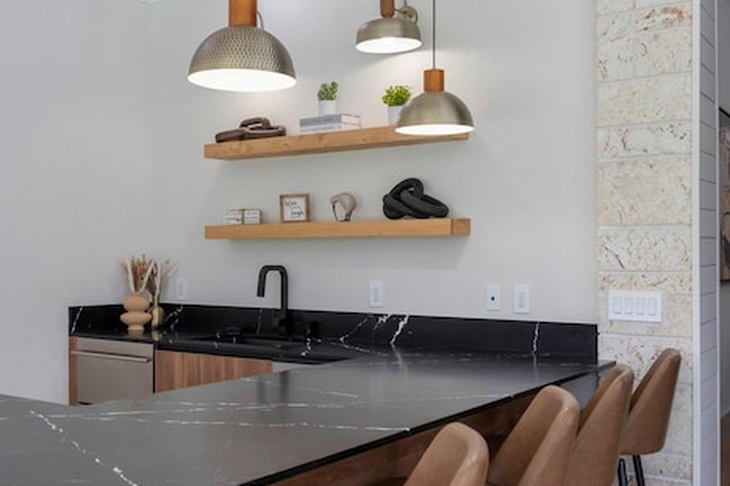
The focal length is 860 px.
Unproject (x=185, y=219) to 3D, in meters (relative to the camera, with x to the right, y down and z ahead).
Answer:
(-1.01, -0.13, 4.82)

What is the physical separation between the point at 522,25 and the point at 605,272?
3.71 ft

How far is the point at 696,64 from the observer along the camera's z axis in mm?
3278

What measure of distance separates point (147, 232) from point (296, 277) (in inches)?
42.5

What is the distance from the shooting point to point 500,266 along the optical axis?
12.4ft

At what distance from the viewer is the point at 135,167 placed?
16.0 feet

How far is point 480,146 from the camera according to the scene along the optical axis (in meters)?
3.86

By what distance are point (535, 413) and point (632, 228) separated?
1.35m

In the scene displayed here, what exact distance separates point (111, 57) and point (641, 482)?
3.44 meters

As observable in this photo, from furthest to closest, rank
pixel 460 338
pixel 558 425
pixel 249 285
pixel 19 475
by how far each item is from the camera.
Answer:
pixel 249 285 > pixel 460 338 > pixel 558 425 > pixel 19 475

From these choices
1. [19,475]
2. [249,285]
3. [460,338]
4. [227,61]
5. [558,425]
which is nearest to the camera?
[19,475]

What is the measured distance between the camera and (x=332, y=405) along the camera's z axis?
2.27 meters

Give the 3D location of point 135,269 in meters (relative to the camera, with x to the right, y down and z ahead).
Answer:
(-1.29, 0.15, 4.77)

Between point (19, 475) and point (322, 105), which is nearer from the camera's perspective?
point (19, 475)

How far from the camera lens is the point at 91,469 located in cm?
153

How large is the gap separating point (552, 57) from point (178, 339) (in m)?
2.16

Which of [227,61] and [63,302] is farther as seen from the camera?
[63,302]

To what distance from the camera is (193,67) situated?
8.66 feet

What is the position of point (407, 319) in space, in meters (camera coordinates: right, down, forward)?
(0.19, 0.35, 4.01)

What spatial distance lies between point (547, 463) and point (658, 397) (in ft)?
4.08

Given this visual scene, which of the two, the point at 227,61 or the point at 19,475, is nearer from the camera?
the point at 19,475

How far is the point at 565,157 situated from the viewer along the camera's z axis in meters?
3.65

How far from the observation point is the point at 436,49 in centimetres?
397
